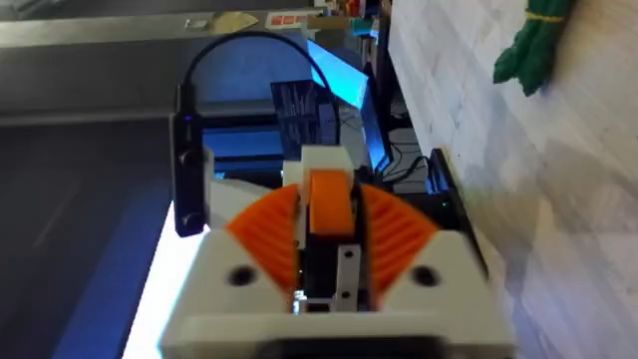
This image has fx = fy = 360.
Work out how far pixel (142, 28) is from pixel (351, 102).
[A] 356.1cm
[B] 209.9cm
B
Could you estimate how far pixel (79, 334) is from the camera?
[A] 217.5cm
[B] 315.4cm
A
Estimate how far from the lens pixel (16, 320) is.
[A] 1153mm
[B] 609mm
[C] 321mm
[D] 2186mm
D
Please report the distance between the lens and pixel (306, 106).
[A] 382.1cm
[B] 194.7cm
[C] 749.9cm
B
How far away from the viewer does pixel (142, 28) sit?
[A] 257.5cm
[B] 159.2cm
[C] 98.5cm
A
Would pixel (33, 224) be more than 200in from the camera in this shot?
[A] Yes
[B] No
B
